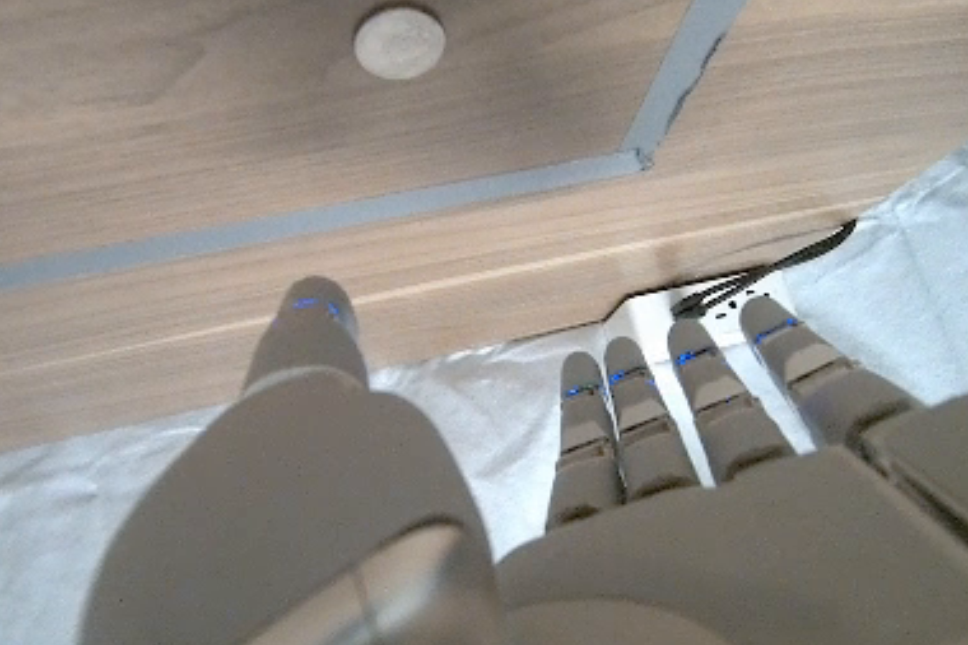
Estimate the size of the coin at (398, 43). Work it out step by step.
True span ≈ 2.3 cm
Edges: (355, 43), (444, 43)
Span in pixels = 444 - 355 = 89 px
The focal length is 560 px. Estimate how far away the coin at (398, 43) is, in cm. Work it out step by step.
Distance from the camera = focal length · true span / span in pixels = 560 · 2.3 / 89 = 14.5 cm
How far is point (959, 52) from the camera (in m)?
0.225
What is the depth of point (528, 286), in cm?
37.4
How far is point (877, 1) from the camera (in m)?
0.182
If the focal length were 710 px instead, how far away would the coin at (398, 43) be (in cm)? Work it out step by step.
Distance from the camera = focal length · true span / span in pixels = 710 · 2.3 / 89 = 18.3 cm
